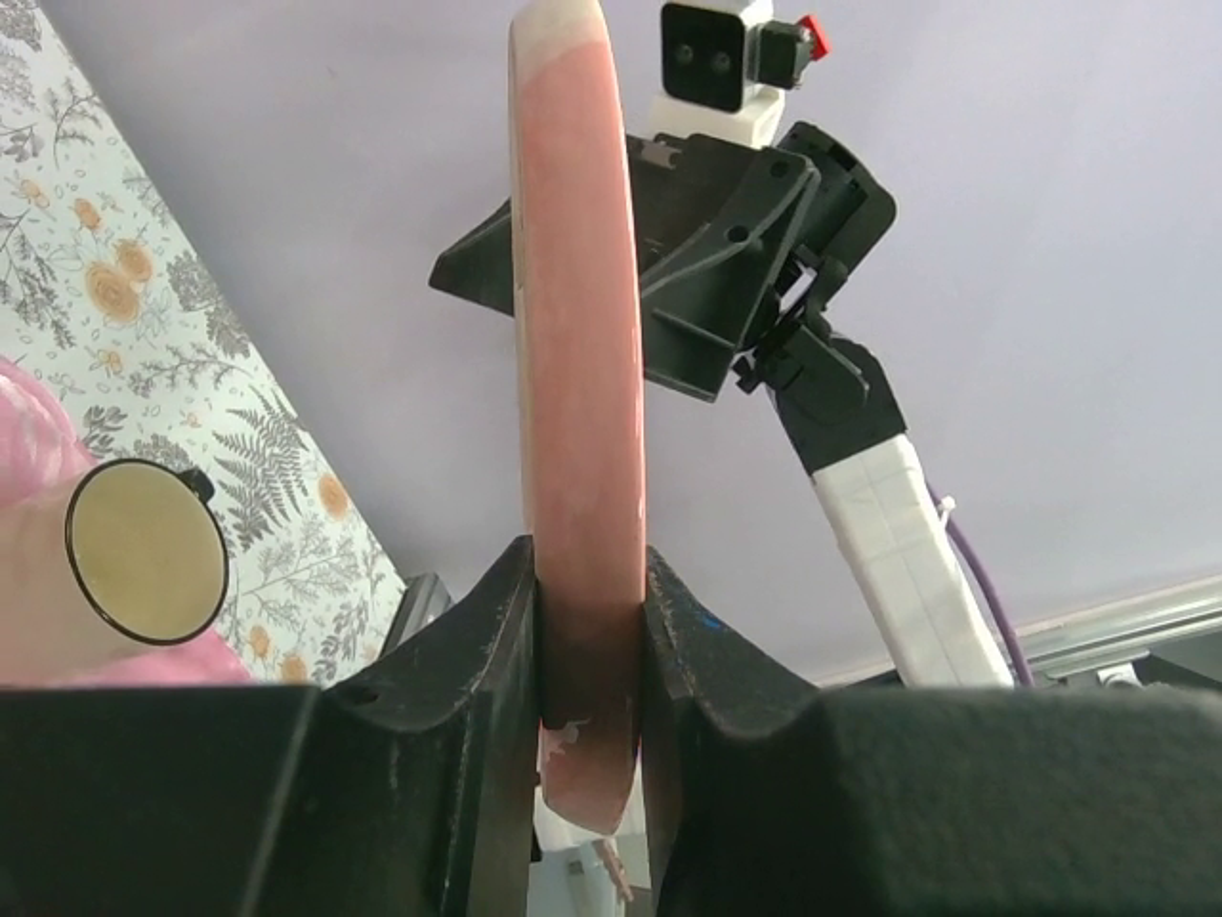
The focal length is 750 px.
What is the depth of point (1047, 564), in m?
0.767
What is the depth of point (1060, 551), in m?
0.759
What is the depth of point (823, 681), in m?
0.839
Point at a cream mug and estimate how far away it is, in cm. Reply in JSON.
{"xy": [111, 554], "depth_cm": 31.6}
